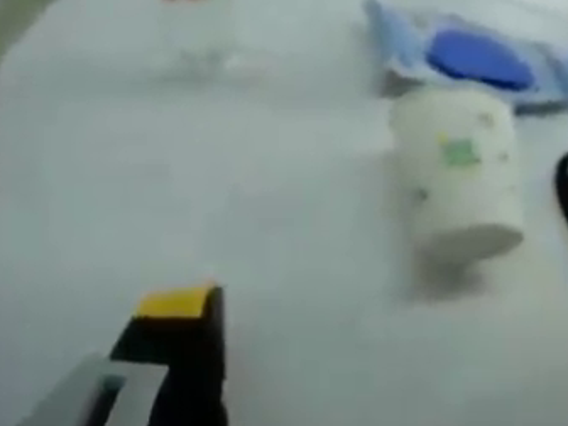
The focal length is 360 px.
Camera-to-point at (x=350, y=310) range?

0.166 meters

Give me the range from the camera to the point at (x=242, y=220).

0.189 meters

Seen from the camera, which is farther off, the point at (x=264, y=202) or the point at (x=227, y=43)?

the point at (x=227, y=43)

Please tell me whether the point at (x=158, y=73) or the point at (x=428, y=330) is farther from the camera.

the point at (x=158, y=73)

